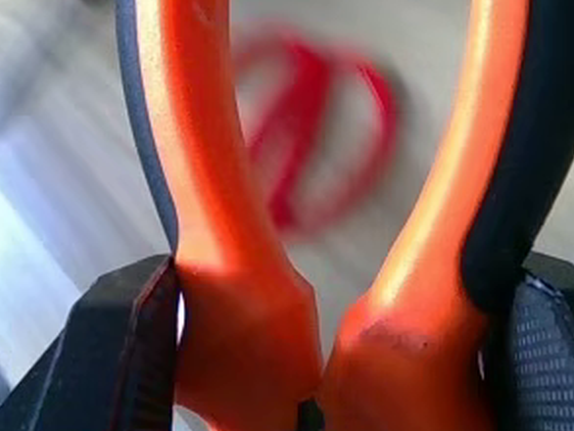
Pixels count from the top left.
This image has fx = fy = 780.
Measured in 3D, the distance from the spot at pixel [522, 216] to the spot at pixel [275, 320] is 2.9 centimeters.
The z-distance from the camera to the spot at pixel [275, 79] is 32.2 centimeters.
Straight-line distance, the spot at pixel [516, 51] to the spot at pixel [53, 404]: 5.3 centimeters.
The direct distance between the spot at pixel [275, 79] and the spot at pixel [351, 116] works out to 3.8 centimeters.
The distance from the camera to the spot at pixel [522, 216] is 7.7 centimeters.
The distance between the lens and the spot at pixel [516, 51] is 7.4 centimeters.
